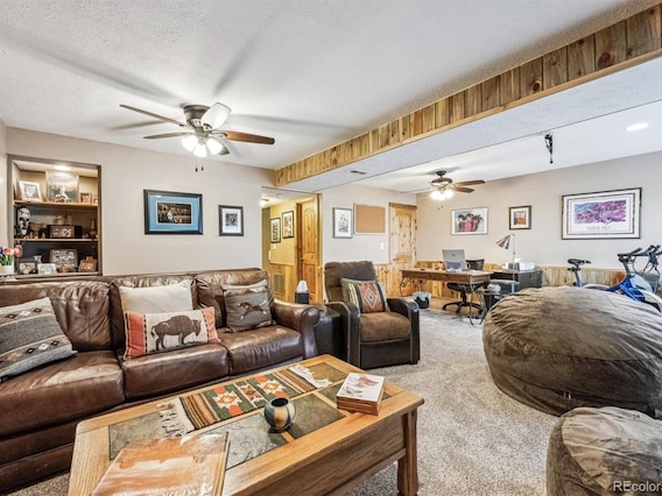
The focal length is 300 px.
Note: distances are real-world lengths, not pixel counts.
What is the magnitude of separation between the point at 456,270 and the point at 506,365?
2815mm

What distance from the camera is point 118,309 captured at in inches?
91.1

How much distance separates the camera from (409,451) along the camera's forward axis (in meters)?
1.45

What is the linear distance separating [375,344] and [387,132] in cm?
212

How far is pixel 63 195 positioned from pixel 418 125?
405 centimetres

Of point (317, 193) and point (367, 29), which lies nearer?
point (367, 29)

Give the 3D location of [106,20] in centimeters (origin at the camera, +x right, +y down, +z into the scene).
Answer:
(-124, -126, 161)

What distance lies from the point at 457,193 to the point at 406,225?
127 cm

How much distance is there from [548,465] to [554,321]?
131cm

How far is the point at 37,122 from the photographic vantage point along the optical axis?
288 cm

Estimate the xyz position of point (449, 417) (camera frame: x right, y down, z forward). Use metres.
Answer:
(0.83, 1.20, 2.20)

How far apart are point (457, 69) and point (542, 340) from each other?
2.05 metres

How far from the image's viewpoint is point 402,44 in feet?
6.24

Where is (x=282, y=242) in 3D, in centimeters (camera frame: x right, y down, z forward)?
(-109, -12, 666)

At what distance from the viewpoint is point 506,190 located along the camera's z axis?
19.9 ft

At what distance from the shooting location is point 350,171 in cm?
404

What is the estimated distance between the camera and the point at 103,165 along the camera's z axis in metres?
3.45

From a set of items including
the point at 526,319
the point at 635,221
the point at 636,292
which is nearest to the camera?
the point at 526,319

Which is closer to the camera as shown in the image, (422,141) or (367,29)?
(367,29)

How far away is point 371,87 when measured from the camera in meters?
2.41

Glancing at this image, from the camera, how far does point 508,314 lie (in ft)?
8.58

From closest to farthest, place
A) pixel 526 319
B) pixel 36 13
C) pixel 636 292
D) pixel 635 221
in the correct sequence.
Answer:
pixel 36 13 → pixel 526 319 → pixel 636 292 → pixel 635 221
